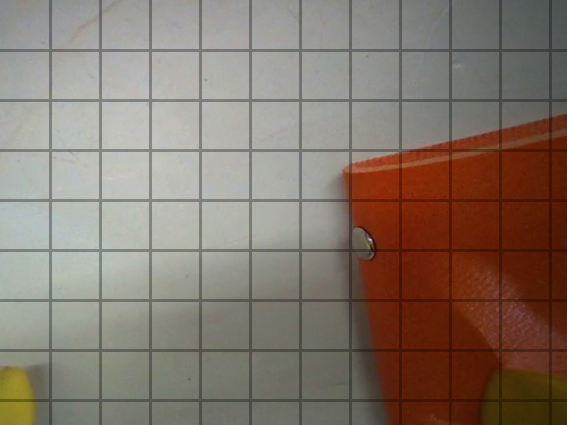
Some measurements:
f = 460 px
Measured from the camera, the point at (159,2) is 81 millimeters away.
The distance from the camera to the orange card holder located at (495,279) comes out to 88 millimeters.
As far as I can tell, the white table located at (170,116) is 85 millimeters from the camera.
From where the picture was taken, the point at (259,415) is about 102 millimeters away.
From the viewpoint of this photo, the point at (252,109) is 86 millimeters away.
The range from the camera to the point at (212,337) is 96 millimeters.
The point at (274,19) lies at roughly 83 millimeters from the camera.
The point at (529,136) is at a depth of 89 millimeters.
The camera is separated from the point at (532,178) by 85 millimeters.
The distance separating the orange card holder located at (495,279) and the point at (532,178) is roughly 20 millimeters.
